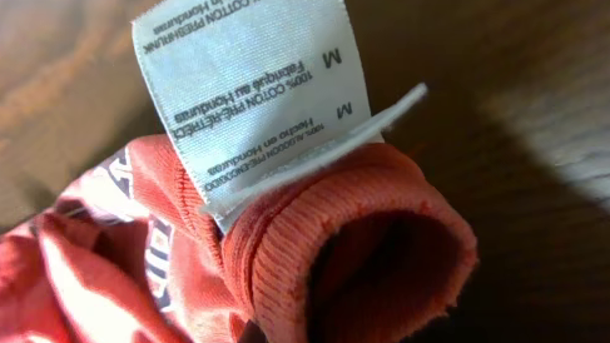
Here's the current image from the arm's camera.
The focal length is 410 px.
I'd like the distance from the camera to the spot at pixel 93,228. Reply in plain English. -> That's 0.212 m.
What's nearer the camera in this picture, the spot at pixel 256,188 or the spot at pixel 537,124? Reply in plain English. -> The spot at pixel 256,188, I think.
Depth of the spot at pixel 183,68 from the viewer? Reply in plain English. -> It's 0.067 m away.
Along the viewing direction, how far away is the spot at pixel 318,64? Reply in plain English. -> About 0.070 m from the camera.
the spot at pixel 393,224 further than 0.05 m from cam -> yes
